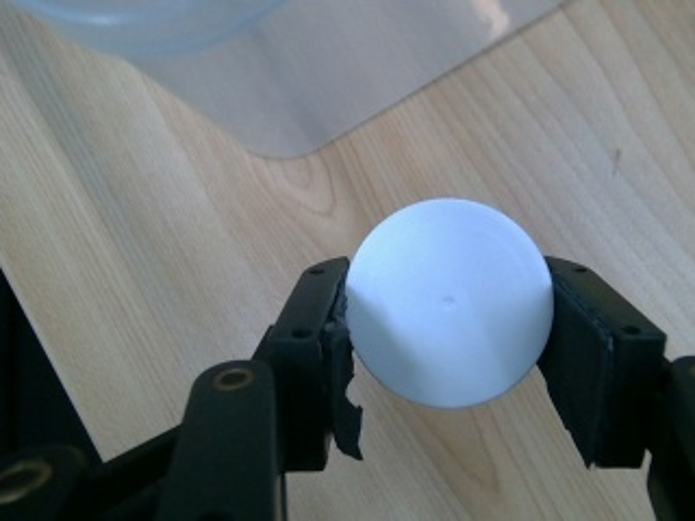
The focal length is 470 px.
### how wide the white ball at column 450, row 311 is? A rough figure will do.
4 cm

